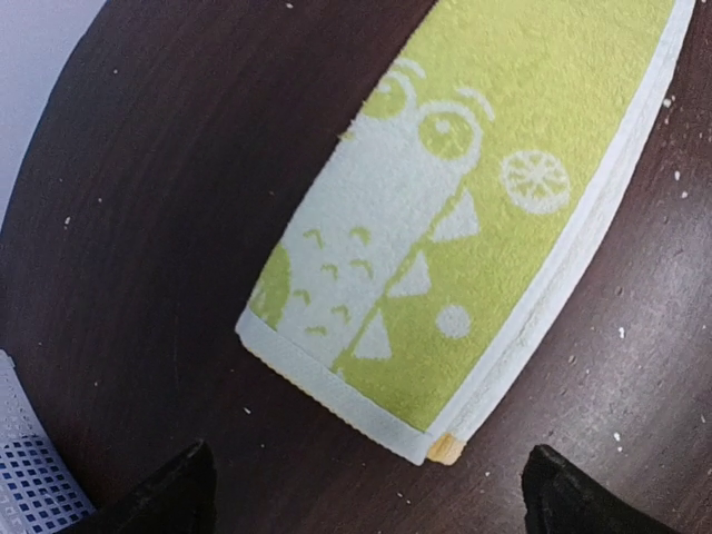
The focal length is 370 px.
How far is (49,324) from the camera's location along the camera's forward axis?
25.8 centimetres

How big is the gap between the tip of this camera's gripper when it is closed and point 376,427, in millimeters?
75

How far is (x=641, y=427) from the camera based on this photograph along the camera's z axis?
0.136 metres

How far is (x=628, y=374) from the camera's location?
5.51 inches

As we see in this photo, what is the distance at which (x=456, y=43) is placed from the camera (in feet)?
0.521

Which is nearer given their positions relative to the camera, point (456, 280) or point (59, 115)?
point (456, 280)

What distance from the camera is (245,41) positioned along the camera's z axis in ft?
0.669

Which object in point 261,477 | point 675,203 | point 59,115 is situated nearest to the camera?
point 675,203

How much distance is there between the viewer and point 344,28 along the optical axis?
18.4 centimetres

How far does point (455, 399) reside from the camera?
158 mm

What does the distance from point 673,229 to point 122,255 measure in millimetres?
329

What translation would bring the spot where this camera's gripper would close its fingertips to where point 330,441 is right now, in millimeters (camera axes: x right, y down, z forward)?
(-19, 30, 86)

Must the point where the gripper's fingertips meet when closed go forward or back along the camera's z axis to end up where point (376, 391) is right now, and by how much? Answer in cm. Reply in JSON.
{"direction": "forward", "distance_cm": 7.3}

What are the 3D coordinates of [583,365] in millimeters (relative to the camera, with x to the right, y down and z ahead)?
(98, 39, 147)

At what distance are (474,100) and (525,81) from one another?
0.028 meters

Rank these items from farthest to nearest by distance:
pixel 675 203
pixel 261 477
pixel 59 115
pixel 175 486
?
pixel 59 115
pixel 261 477
pixel 675 203
pixel 175 486

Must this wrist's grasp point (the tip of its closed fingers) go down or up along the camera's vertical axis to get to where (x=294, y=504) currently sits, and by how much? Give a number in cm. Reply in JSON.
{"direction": "down", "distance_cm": 7.5}

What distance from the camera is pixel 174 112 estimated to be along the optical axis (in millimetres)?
218

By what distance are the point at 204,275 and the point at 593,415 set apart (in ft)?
0.714

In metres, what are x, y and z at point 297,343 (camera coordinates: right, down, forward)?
(-0.032, 0.031, 0.175)

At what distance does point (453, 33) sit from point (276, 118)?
106mm

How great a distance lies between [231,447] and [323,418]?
0.065 m

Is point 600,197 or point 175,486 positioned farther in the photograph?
point 600,197

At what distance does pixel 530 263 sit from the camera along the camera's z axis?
0.151 m

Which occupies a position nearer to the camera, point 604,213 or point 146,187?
point 604,213

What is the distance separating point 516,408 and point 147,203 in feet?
0.824

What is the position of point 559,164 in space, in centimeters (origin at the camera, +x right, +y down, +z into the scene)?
(8.6, -5.1, 14.7)
